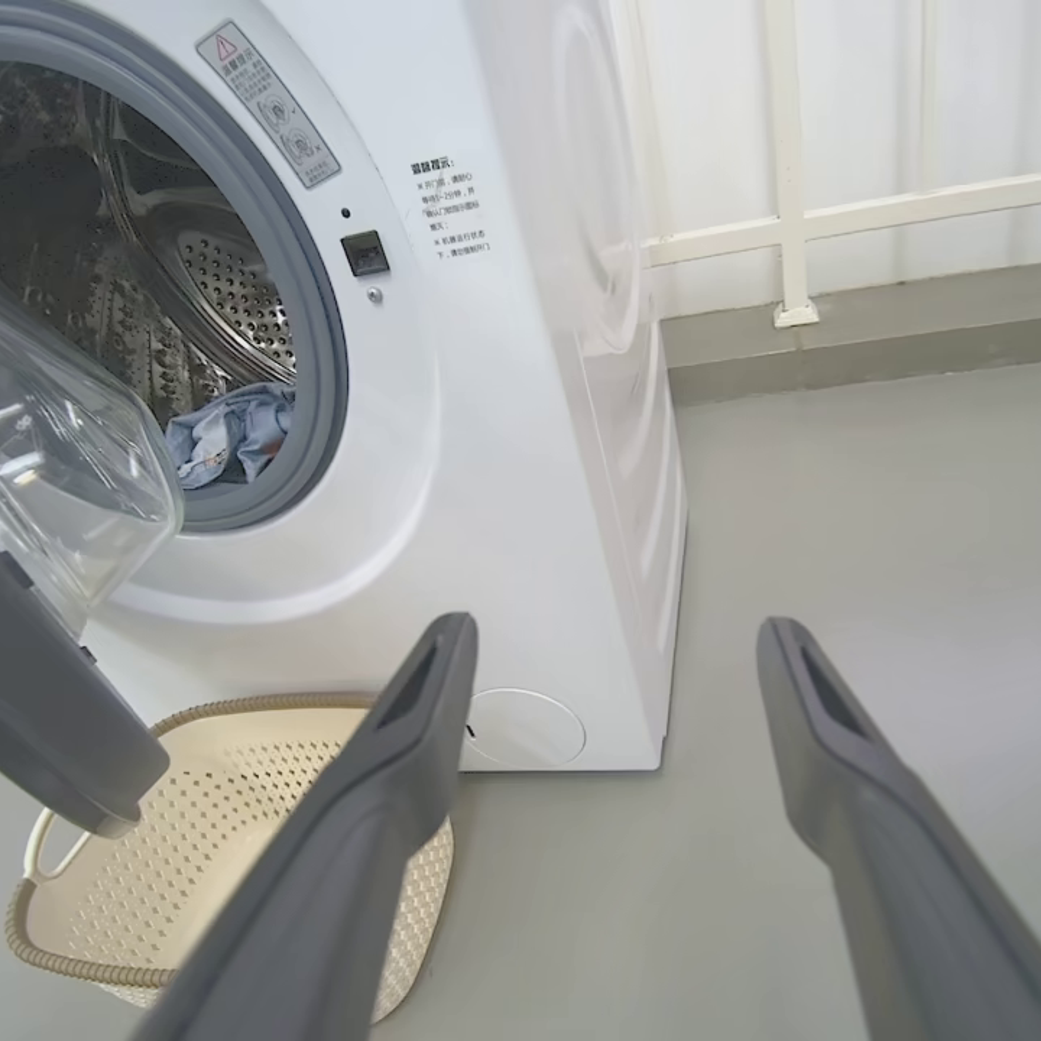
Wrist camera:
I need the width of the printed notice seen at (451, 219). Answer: 3.9 cm
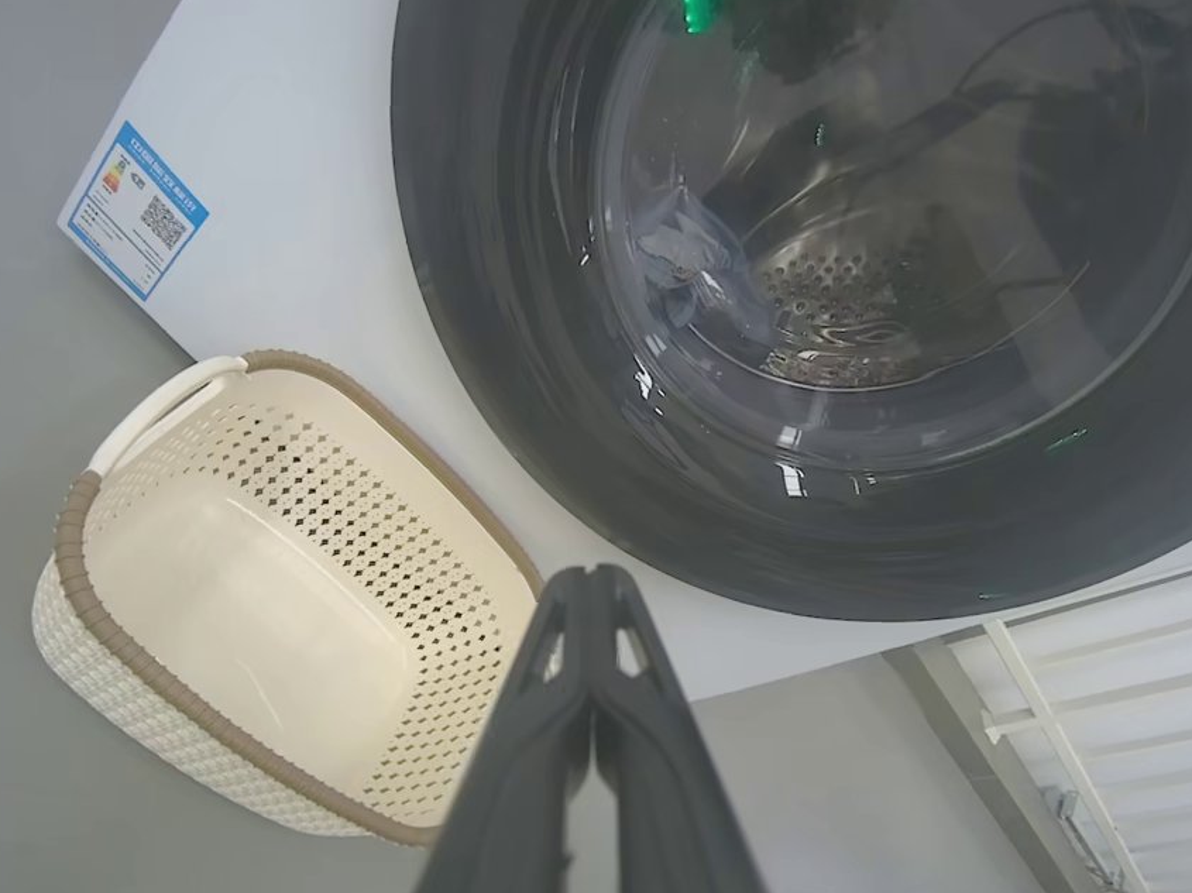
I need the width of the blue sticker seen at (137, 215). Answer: 6.9 cm
